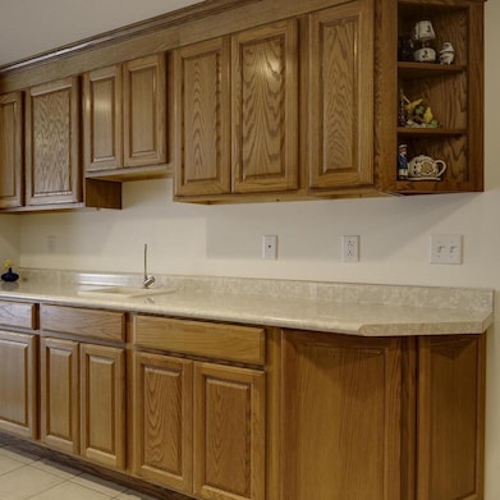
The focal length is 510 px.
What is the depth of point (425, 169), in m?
2.06
